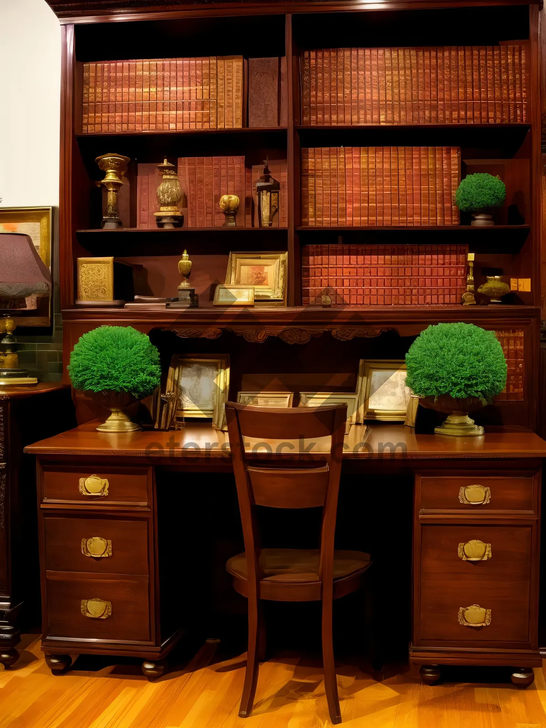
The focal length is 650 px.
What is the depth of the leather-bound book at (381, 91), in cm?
254.9
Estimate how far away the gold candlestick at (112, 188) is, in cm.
268.4
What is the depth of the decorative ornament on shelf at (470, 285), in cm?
256.2
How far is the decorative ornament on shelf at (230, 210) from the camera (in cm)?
260.4
